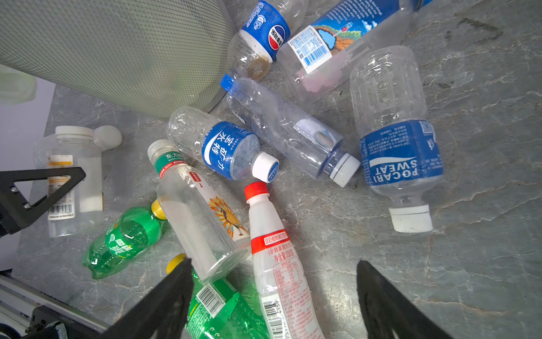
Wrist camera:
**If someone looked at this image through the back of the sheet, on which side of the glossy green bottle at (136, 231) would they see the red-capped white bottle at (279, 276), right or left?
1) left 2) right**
1) left

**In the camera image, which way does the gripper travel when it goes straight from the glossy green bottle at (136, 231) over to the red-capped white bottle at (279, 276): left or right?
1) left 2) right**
2) right

